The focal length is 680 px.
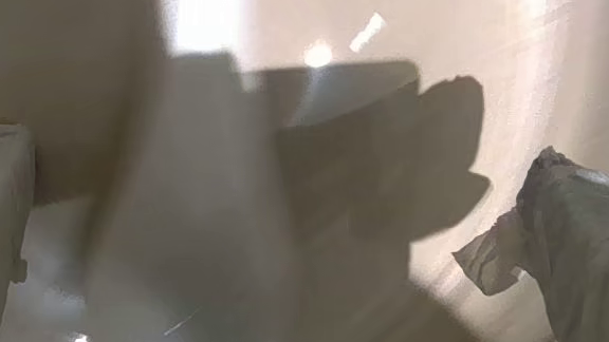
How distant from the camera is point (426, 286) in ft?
0.552

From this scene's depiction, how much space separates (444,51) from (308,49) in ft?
0.103

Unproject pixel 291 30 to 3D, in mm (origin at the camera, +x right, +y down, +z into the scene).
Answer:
(-3, -29, 142)

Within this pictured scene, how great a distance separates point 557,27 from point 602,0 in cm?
1.1

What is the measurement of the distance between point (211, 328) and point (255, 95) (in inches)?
2.09

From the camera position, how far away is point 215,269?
0.147 metres

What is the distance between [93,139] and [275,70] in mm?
40

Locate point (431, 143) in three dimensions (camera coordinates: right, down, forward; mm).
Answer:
(28, -6, 160)

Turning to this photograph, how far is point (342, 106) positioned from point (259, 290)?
0.147ft

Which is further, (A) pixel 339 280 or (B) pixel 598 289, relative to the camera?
(A) pixel 339 280

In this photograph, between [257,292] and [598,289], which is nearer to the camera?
[598,289]

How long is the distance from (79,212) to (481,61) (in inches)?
3.71

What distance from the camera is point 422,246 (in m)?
0.166

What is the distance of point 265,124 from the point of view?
14.4 cm

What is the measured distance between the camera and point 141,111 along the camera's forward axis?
0.134 meters

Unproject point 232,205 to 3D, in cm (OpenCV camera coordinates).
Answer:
(-1.6, 0.7, 14.4)

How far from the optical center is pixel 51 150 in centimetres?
13.2

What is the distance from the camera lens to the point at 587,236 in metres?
0.113

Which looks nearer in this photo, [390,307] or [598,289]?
[598,289]

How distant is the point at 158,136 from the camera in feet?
0.447

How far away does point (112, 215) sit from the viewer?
0.455 feet
